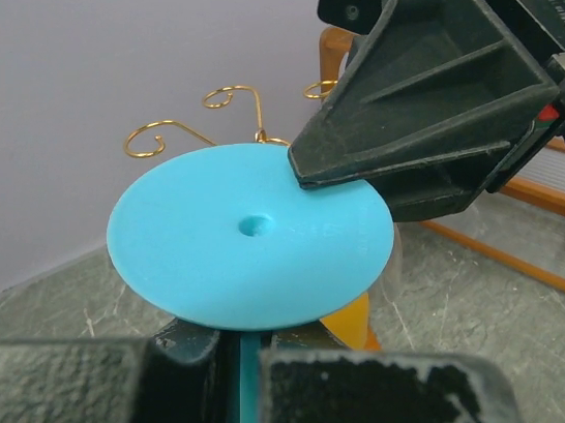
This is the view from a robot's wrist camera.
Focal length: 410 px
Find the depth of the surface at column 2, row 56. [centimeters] 54.2
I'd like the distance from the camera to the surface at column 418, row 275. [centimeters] 63.8
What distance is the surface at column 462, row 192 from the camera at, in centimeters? 15.9
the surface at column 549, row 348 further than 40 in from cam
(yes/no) no
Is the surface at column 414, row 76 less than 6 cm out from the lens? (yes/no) no
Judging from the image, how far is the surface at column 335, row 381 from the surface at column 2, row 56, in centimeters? 67.5
